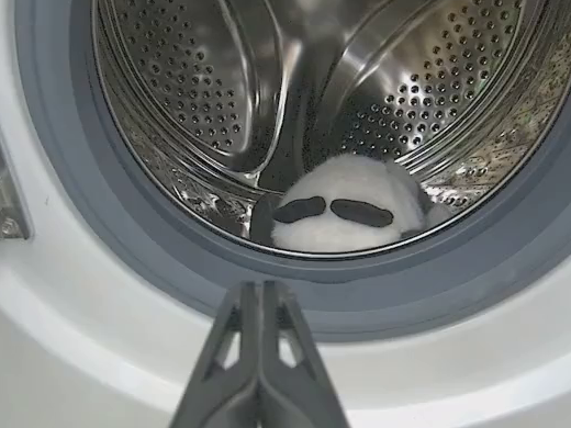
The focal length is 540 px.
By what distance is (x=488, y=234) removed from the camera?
0.373 metres

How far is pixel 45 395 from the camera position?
0.375 meters

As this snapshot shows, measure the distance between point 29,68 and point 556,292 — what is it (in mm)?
337

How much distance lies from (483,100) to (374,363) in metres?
0.417

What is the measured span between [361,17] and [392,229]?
292 millimetres

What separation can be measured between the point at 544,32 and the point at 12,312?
1.977 feet

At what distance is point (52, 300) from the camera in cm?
35.6

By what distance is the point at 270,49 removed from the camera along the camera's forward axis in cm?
64.7

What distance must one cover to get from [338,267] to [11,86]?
10.10 inches

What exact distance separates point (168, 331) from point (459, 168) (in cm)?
43.1

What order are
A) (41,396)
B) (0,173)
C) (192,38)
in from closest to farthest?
1. (0,173)
2. (41,396)
3. (192,38)

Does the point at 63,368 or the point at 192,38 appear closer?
the point at 63,368

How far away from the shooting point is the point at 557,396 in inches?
14.16

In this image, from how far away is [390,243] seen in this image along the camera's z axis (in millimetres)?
436

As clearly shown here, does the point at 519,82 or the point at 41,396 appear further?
the point at 519,82

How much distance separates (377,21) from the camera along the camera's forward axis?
0.634 metres

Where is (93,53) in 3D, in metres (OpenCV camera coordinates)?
(-0.109, -0.090, 0.309)

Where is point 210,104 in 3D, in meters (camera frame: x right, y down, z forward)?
(-0.096, -0.133, 0.677)

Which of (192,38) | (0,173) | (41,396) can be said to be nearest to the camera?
(0,173)

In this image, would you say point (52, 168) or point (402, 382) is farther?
point (402, 382)

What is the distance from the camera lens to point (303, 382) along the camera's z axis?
0.259 feet

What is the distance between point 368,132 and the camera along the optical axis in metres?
0.695

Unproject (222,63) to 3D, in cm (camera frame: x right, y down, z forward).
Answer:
(-7.8, -17.7, 65.3)
